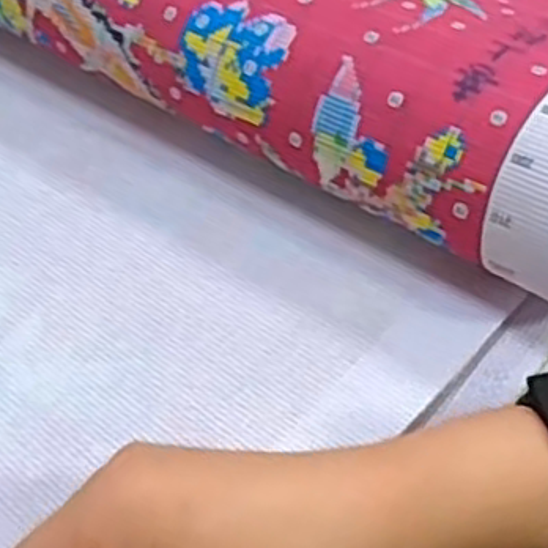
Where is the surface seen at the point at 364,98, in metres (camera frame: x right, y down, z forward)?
(0.036, -0.070, 0.387)

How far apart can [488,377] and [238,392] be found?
0.10 m

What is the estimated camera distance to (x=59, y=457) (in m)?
0.38

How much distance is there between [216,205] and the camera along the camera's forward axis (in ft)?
1.48

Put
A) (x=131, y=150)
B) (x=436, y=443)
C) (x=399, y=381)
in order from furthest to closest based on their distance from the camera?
(x=131, y=150) → (x=399, y=381) → (x=436, y=443)

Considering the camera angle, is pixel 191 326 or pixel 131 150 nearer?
pixel 191 326

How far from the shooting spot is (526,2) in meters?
0.46

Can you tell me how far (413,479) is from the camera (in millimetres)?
280

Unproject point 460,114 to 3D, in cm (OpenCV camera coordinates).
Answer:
(7.1, -6.1, 36.7)

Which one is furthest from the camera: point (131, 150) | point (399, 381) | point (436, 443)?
point (131, 150)

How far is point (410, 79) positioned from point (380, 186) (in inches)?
1.72

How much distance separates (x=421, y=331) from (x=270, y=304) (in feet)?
0.21

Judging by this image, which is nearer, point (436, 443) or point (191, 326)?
point (436, 443)

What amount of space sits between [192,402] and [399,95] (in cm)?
14.3

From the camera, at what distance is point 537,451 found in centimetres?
28.3

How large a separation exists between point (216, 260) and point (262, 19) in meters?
0.10

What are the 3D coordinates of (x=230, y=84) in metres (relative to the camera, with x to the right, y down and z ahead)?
(-0.018, -0.080, 0.419)

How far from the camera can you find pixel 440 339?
387 millimetres

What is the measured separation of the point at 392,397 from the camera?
1.229 feet

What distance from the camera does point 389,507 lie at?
27.4 centimetres

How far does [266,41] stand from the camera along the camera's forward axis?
41.2 centimetres

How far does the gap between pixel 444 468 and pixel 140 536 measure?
86 millimetres
